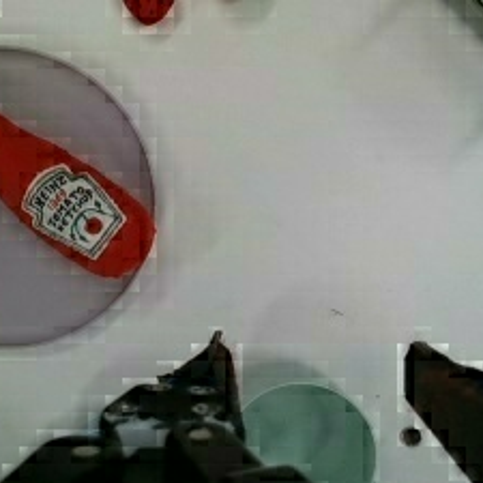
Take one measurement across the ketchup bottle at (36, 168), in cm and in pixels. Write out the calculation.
Actual size: about 6.2 cm
Opposite edges: (9, 206), (55, 144)
Size in the image = sqrt((55 - 9)^2 + (206 - 144)^2) = 77 px
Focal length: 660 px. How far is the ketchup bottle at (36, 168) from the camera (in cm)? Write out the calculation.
Distance = focal length * actual size / size in the image = 660 * 6.2 / 77 = 53.1 cm
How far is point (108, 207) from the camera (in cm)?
52.7
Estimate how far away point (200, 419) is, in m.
0.12
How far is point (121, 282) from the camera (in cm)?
56.7
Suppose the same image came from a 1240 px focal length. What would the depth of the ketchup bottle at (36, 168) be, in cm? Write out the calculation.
Distance = focal length * actual size / size in the image = 1240 * 6.2 / 77 = 99.8 cm
